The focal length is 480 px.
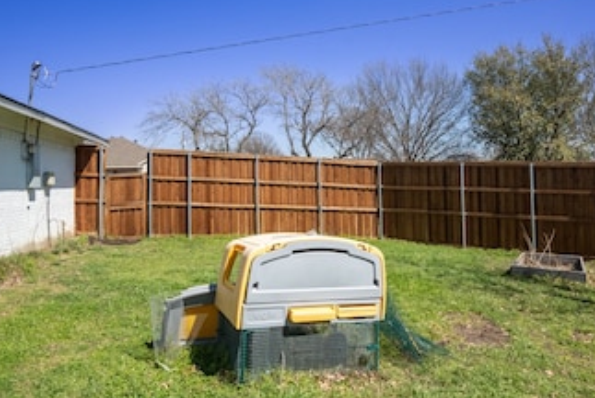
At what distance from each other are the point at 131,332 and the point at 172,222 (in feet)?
28.4

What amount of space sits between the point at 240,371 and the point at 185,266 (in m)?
5.42

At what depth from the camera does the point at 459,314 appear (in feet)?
20.0

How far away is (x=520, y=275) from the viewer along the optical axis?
8.45 meters

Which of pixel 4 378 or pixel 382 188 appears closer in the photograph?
pixel 4 378

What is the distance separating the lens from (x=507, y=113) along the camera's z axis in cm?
2295

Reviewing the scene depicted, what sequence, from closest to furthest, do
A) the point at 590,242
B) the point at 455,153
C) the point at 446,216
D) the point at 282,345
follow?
the point at 282,345, the point at 590,242, the point at 446,216, the point at 455,153

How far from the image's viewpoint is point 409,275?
8111 mm

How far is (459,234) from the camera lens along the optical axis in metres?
12.6

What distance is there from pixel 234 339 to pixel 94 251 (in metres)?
8.19

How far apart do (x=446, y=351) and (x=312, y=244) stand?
198cm

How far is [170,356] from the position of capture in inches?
177

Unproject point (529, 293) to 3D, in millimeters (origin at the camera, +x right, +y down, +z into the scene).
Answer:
(3758, 1530, 7199)

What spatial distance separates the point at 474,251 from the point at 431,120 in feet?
72.1

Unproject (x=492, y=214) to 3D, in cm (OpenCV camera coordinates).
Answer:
(517, 43, 1200)

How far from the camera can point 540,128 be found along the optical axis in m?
21.8

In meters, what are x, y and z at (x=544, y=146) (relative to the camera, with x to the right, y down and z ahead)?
(11.94, -2.49, 21.90)

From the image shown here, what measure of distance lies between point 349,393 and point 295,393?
457mm

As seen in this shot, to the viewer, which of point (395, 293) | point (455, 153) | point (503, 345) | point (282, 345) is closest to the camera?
point (282, 345)

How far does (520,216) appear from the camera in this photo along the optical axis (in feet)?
37.8

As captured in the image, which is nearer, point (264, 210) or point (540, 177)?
point (540, 177)

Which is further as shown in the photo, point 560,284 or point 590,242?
point 590,242

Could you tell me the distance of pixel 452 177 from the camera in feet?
41.9
